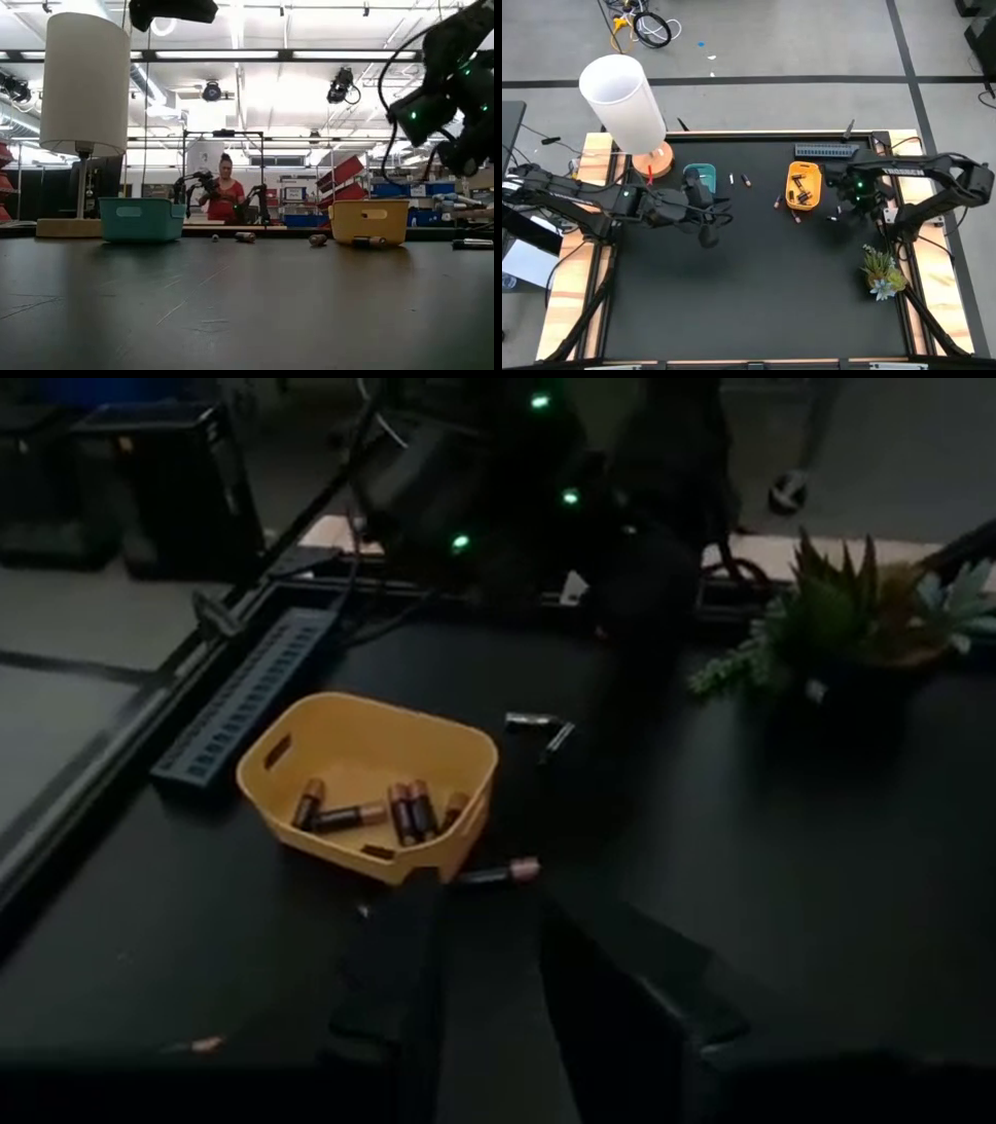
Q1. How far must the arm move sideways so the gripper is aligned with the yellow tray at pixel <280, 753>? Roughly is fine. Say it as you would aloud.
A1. eleven centimetres left

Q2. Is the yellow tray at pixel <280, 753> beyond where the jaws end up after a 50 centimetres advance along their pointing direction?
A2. no

